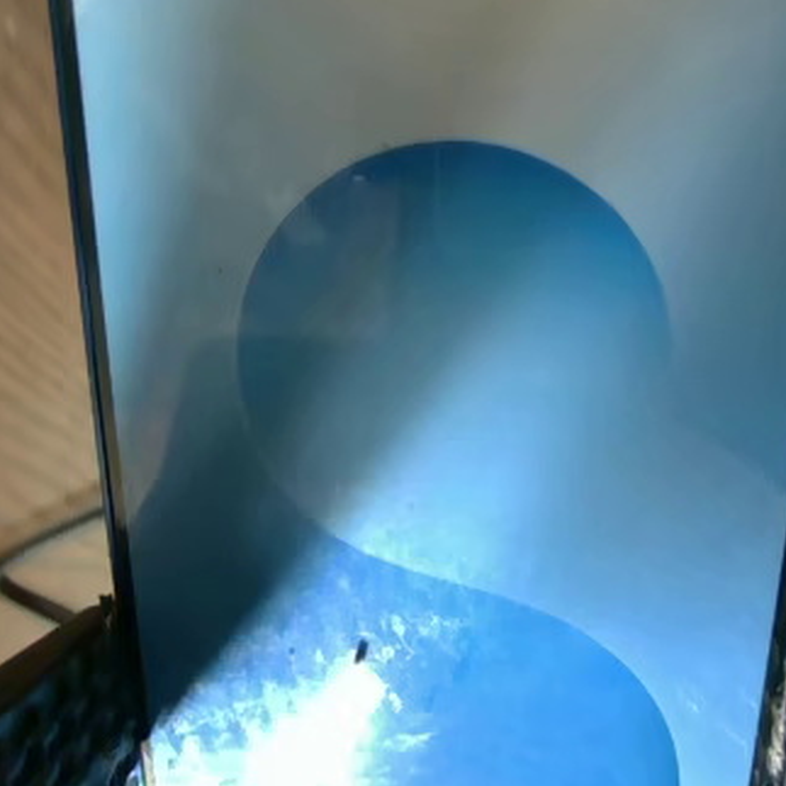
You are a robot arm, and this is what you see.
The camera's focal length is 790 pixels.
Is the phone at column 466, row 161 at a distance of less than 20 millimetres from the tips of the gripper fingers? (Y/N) N
